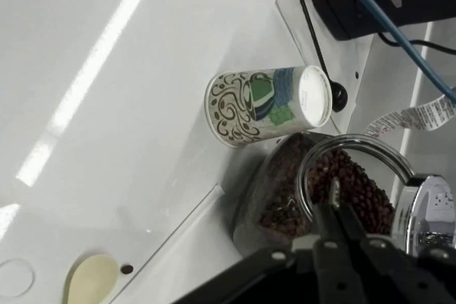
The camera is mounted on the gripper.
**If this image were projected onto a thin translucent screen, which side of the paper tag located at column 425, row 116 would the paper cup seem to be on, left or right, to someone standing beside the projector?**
left

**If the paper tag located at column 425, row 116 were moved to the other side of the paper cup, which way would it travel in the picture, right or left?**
left

